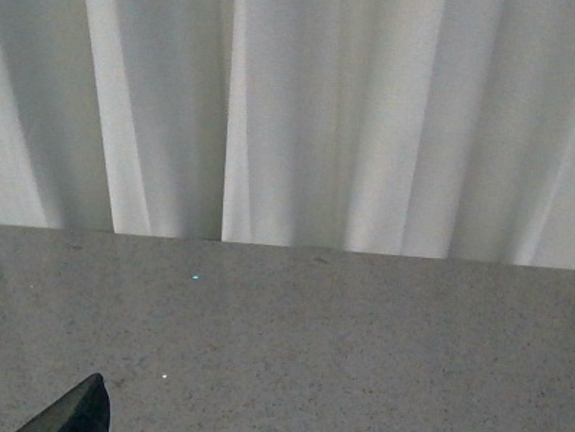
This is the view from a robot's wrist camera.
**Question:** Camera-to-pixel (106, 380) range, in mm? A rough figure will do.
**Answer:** Pixel (106, 380) has a depth from the camera of 479 mm.

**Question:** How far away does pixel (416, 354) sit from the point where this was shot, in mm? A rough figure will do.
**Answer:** Pixel (416, 354) appears at a camera distance of 520 mm.

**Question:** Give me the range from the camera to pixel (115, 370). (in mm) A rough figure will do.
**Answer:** Looking through the camera, pixel (115, 370) is about 491 mm away.

